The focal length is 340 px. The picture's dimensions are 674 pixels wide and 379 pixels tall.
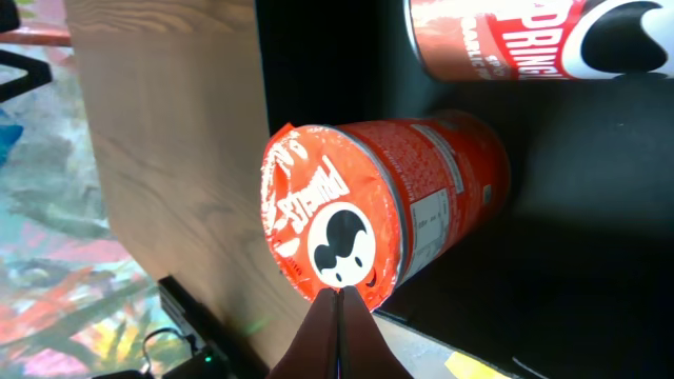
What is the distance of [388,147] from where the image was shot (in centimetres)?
11.2

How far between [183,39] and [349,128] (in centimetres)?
33.0

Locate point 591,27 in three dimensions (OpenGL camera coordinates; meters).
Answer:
(0.069, 0.043, -0.091)

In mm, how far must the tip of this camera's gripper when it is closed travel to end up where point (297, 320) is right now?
264

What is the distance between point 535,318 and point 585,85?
3.84 inches

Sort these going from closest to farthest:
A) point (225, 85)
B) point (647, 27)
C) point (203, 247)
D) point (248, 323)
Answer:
1. point (647, 27)
2. point (225, 85)
3. point (248, 323)
4. point (203, 247)

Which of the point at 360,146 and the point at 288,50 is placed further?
the point at 288,50

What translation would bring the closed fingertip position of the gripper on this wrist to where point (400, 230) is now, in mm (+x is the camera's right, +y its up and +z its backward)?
(20, 22, -8)

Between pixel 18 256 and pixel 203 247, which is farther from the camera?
pixel 18 256

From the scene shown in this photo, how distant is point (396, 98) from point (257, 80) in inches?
5.59

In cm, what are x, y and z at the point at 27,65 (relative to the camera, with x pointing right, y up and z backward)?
(-23.1, 9.2, -25.5)

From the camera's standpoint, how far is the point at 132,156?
576mm

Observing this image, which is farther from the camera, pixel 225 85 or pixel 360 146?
pixel 225 85

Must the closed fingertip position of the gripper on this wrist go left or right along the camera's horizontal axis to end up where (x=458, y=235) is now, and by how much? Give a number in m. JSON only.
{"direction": "right", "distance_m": 0.050}

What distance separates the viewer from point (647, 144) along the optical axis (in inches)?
5.19

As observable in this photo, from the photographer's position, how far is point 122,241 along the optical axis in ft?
2.50

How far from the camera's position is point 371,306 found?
0.374 feet

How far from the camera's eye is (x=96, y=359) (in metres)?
1.19

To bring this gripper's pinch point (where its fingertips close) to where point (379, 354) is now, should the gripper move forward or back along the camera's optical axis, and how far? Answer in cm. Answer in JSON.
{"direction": "back", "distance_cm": 3.6}

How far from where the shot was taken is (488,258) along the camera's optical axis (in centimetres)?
18.6

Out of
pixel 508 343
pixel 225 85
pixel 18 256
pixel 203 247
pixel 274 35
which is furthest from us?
pixel 18 256

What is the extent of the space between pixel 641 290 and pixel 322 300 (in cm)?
14.7

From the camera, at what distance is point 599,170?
0.14 m

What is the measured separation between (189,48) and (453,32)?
0.33 metres

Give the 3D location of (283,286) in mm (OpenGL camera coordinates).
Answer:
(-50, -99, -340)

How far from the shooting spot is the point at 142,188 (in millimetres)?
577
